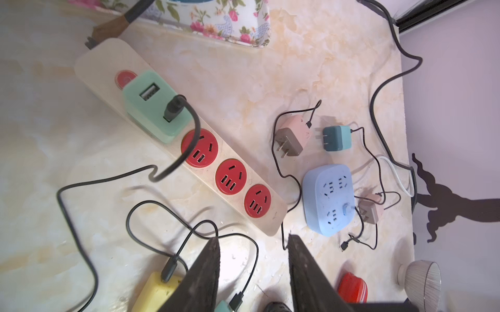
Operator: Where should a text box go to avoid covering the power strip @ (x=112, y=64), left or right?
[A] left
[B] right
Robot: B
Operator: Swinging the camera right or left would put the power strip closer to the centre of view. Which is it?
[A] left
[B] right
Robot: A
Operator: To retreat from the teal plug adapter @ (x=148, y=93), should a gripper at the image's centre head right or left in the picture?
[A] left
[B] right
Robot: B
